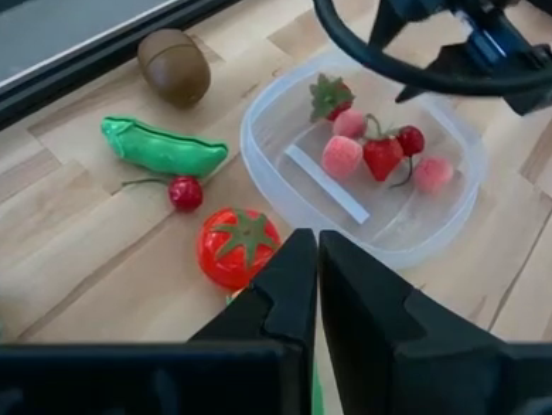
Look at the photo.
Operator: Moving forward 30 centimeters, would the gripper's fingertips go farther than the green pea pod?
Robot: yep
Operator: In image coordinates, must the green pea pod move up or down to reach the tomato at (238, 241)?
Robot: down
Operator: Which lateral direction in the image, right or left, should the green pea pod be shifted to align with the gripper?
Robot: right
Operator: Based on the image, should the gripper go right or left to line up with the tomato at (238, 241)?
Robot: left
